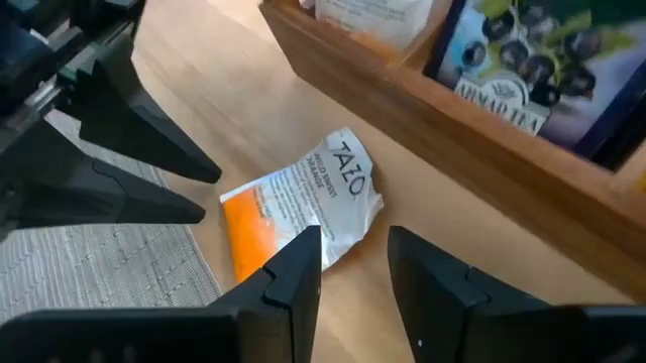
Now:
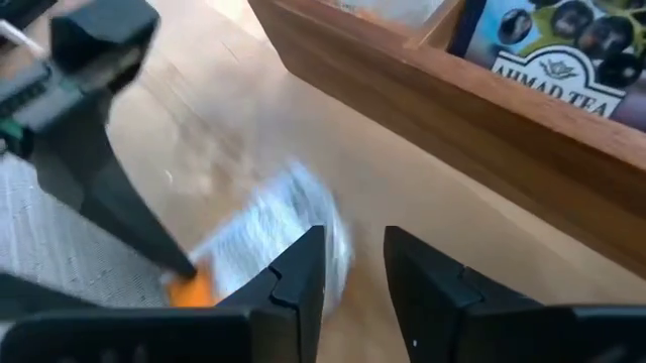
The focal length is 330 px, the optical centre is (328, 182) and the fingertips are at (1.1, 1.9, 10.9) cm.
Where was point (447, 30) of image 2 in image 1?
[424, 53]
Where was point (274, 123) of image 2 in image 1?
[285, 115]
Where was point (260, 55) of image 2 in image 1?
[271, 57]
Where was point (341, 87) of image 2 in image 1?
[338, 91]
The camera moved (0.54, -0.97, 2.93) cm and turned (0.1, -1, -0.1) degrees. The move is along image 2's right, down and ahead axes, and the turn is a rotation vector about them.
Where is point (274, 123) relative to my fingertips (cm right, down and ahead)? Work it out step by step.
In image 1: (285, 115)
Lens distortion: small
Corrected for the turn = (285, 115) rotated by (-0.1, 1, 0.1) degrees = (291, 116)
Disparity in x = 291 − 274 = 17 px
Pixels from centre = 291 − 328 = -37 px
Depth = (focal length × move right − pixels from centre × move ahead) / disparity = (330 × 0.54 − (-37) × 2.93) / 17 = (178.2 − (-108.41)) / 17 = 286.61 / 17 = 16.9 cm
Right of the camera = (x − centre x) × depth / focal length = (274 − 328) × 16.9 / 330 = -2.8 cm
Down from the camera = (y − centre y) × depth / focal length = (123 − 182) × 16.9 / 330 = -3.0 cm
Offset = (right, down, depth) − fingertips = (-2.8, -3.0, 16.9) − (1.1, 1.9, 10.9) = (-3.9, -4.9, 6.0) cm
Between the fingers? no
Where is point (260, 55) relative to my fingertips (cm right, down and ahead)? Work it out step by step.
In image 1: (271, 57)
Lens distortion: small
Corrected for the turn = (271, 57) rotated by (-0.1, 1, 0.1) degrees = (277, 58)
Disparity in x = 277 − 260 = 17 px
Pixels from centre = 277 − 328 = -51 px
Depth = (focal length × move right − pixels from centre × move ahead) / disparity = (330 × 0.54 − (-51) × 2.93) / 17 = (178.2 − (-149.43)) / 17 = 327.63 / 17 = 19.3 cm
Right of the camera = (x − centre x) × depth / focal length = (260 − 328) × 19.3 / 330 = -4.0 cm
Down from the camera = (y − centre y) × depth / focal length = (55 − 182) × 19.3 / 330 = -7.4 cm
Offset = (right, down, depth) − fingertips = (-4.0, -7.4, 19.3) − (1.1, 1.9, 10.9) = (-5.1, -9.3, 8.4) cm
Between the fingers? no
